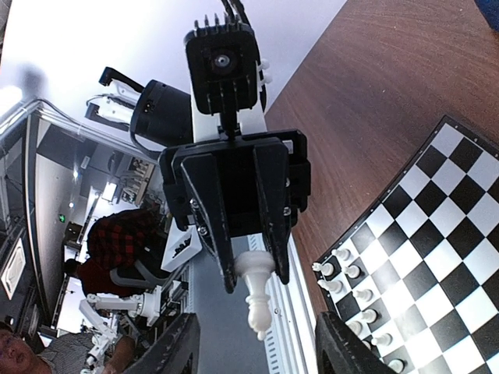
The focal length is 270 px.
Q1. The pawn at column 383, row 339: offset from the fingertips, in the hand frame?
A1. Right by 134 mm, then down by 149 mm, then forward by 76 mm.

